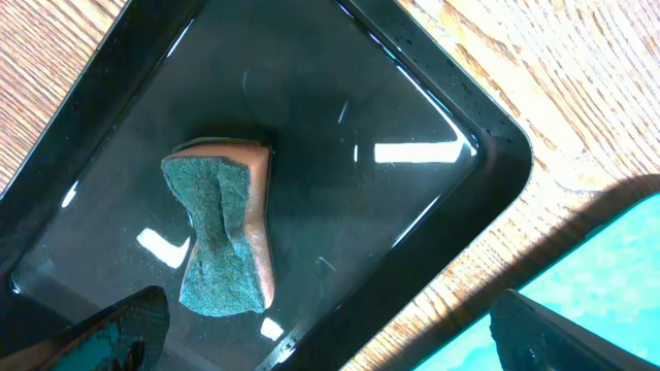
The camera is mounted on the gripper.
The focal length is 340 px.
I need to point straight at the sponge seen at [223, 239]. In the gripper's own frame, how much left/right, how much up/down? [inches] left 2.2 inches / down 1.2 inches
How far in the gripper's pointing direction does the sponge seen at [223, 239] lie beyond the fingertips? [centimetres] 7.4 centimetres
